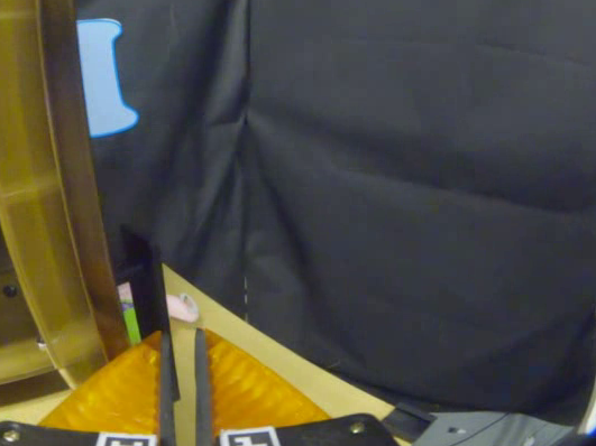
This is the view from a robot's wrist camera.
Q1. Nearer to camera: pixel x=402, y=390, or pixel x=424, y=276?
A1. pixel x=424, y=276

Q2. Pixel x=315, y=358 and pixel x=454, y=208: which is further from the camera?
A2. pixel x=315, y=358

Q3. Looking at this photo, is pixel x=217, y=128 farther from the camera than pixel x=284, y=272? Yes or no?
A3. no

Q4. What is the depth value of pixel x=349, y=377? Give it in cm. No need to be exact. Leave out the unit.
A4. 115

